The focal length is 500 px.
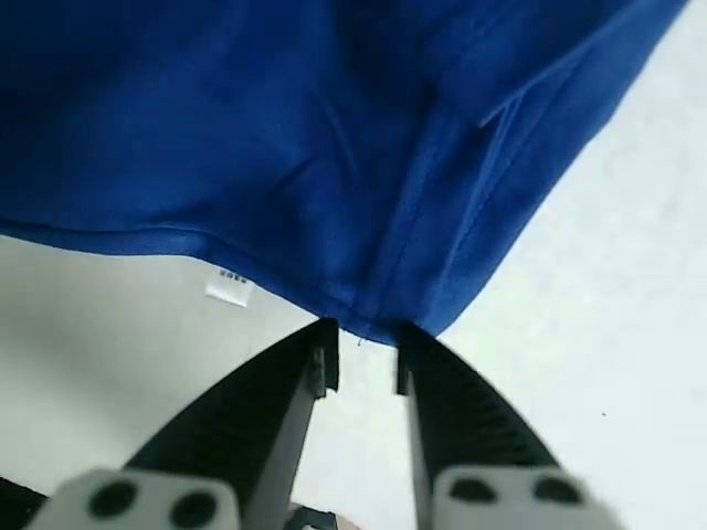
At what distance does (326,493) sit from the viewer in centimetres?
22.5

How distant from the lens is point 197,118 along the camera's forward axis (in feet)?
0.457

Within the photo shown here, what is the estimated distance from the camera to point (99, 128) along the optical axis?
140 millimetres

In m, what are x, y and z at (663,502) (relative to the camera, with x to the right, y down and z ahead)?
(0.137, 0.107, 0.217)

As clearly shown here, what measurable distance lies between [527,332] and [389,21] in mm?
113

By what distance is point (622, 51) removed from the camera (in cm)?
12.7

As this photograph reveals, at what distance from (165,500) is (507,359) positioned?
0.459 feet

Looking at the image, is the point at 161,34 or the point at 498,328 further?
the point at 498,328

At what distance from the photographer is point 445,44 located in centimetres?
12.4

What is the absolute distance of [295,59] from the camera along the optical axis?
132 millimetres

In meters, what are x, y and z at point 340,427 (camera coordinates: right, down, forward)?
(-0.003, 0.070, 0.205)

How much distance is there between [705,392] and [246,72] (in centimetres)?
19.5

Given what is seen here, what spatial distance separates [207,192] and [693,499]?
0.780 feet

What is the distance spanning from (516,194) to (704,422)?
0.131 meters

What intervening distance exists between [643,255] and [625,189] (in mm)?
25

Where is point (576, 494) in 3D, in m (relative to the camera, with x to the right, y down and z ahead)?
(0.034, 0.035, 0.075)

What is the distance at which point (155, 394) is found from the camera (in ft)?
0.662

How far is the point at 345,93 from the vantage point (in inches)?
5.30

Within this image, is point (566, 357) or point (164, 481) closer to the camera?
point (164, 481)

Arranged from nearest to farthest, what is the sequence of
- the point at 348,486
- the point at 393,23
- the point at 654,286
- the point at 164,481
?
the point at 164,481
the point at 393,23
the point at 654,286
the point at 348,486

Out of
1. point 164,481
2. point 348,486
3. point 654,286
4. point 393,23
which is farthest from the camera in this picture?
point 348,486

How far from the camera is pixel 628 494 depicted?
0.705 ft

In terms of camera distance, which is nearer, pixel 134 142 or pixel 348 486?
pixel 134 142
